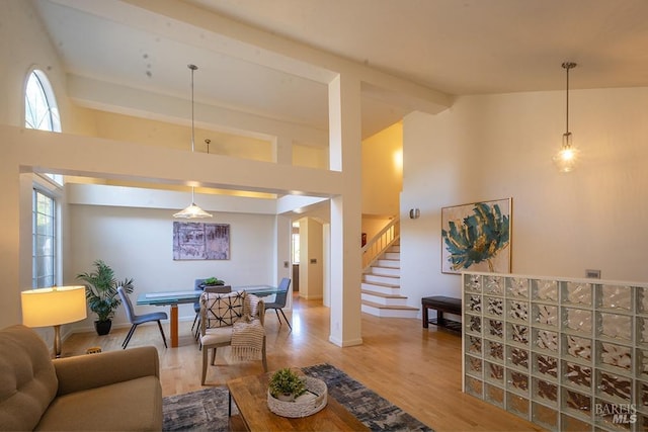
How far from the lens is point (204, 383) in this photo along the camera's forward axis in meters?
3.42

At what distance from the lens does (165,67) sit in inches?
200

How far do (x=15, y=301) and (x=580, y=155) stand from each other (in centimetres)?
644

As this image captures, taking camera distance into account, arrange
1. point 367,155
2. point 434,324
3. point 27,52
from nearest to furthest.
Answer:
point 27,52 < point 434,324 < point 367,155

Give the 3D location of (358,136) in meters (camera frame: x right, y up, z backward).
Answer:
(0.52, 1.19, -4.93)

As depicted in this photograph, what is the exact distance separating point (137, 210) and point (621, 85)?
7.53 meters

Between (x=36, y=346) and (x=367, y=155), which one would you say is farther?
(x=367, y=155)

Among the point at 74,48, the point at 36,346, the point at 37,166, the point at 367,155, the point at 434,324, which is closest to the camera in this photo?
the point at 36,346

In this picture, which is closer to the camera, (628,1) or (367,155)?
(628,1)

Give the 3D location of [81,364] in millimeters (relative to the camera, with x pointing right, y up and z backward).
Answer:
(-1737, -1066, -2373)

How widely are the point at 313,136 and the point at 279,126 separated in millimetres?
852

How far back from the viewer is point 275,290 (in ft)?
18.3

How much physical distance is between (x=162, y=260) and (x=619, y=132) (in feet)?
24.0

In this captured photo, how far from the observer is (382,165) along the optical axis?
9516 millimetres

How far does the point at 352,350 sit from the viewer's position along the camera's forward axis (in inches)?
177

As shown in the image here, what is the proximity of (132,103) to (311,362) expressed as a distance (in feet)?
17.0

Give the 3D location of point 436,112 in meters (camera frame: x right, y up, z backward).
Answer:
(2.12, 1.94, -6.21)

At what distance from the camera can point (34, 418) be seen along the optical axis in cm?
181

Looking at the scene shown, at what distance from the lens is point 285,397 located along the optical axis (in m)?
2.15

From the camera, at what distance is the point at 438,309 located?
5.44 metres

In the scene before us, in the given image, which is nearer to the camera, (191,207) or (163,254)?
(191,207)

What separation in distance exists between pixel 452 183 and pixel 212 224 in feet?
15.7

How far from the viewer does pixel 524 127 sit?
494 cm
